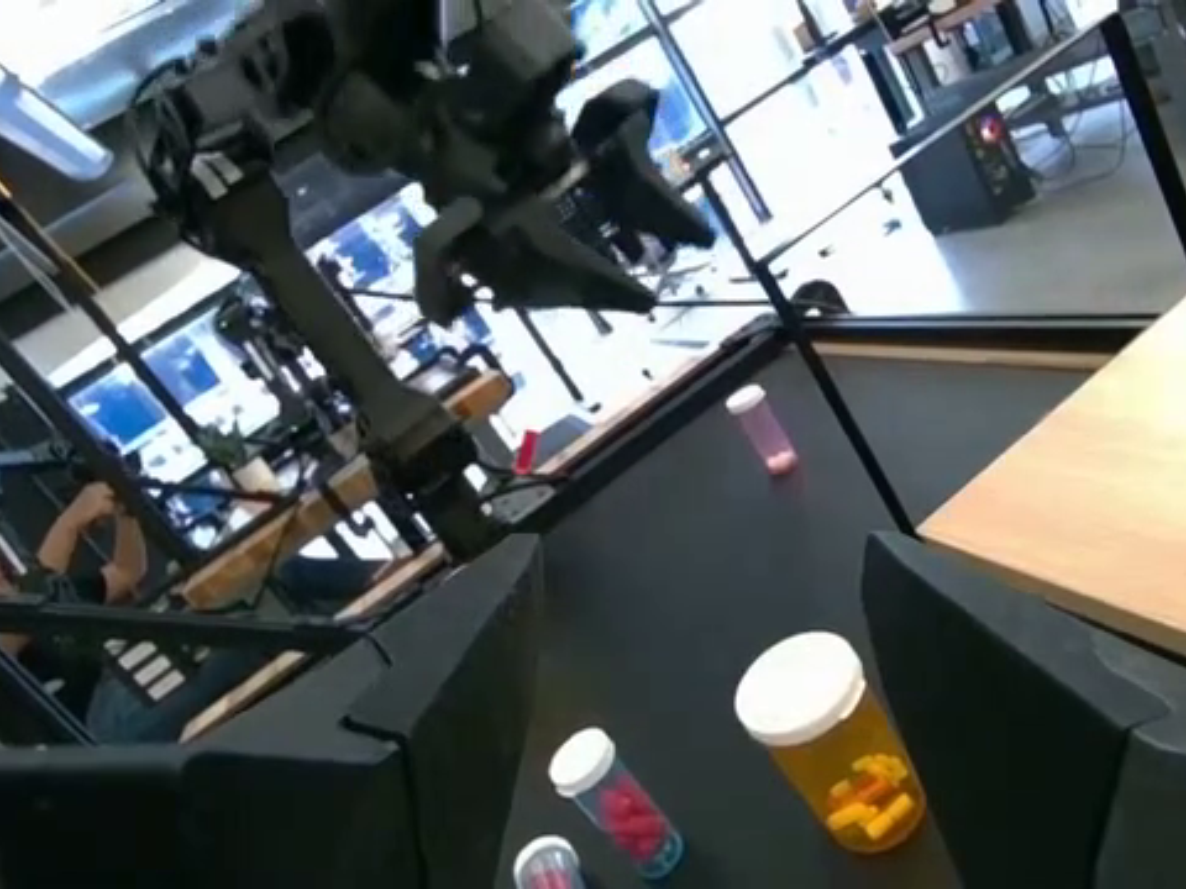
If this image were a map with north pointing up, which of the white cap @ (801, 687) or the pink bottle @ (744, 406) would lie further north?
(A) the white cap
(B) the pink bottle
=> B
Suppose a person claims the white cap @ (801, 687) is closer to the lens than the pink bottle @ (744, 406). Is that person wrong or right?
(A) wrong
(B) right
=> B
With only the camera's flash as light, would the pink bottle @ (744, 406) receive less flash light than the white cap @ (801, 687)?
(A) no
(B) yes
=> B
